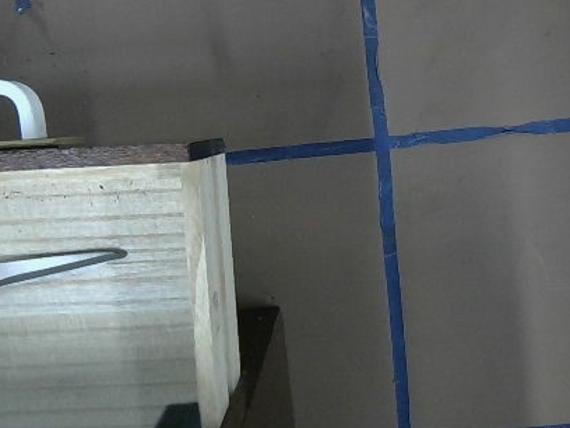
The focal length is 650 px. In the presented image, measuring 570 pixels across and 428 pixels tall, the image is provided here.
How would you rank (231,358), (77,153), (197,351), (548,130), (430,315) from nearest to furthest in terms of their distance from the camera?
(77,153) < (197,351) < (231,358) < (548,130) < (430,315)

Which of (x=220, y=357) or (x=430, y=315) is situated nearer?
(x=220, y=357)

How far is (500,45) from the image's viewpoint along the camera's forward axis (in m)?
0.446

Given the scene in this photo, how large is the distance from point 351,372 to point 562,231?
193mm

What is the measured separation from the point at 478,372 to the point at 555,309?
0.076 m

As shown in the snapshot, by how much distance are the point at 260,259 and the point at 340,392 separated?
12.2cm

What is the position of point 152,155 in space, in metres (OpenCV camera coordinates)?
(-0.058, -0.026, 0.295)

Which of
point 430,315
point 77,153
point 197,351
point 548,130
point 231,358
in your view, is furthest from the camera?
point 430,315

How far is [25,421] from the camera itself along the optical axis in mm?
397

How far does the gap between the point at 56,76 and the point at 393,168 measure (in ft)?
0.828

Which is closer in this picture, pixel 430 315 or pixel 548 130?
pixel 548 130

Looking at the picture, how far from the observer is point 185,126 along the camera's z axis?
48.0 cm

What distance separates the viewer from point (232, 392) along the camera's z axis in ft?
1.198

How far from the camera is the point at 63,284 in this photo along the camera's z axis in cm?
38.2

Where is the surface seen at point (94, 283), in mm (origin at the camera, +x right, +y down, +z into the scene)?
(-106, 38, 380)

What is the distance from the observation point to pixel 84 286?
38.1 cm

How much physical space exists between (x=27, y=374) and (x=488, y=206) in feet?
1.057

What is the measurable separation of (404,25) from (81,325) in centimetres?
28.7

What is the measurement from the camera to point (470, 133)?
0.462 m

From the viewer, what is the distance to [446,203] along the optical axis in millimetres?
474

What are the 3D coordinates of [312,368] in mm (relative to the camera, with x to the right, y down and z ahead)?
(22, 119, 510)

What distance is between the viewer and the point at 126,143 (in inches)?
19.17

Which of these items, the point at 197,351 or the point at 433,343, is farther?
the point at 433,343
